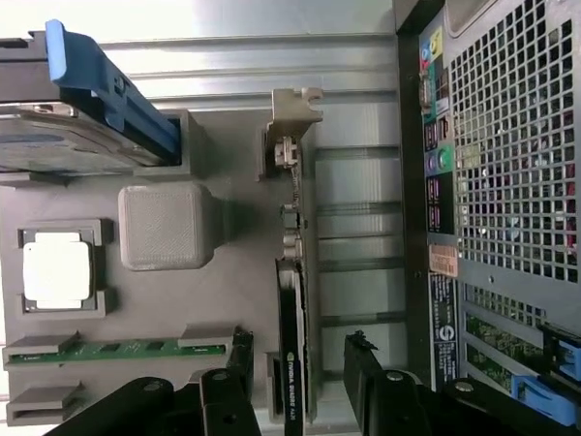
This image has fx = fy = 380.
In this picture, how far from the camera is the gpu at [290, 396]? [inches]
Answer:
7.5 in.
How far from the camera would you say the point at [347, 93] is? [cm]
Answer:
27.2 cm.
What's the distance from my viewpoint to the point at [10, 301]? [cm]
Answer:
25.1 cm.
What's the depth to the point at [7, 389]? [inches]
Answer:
10.4 in.
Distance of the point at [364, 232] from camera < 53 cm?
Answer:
Yep.
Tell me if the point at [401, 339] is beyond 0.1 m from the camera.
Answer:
Yep.
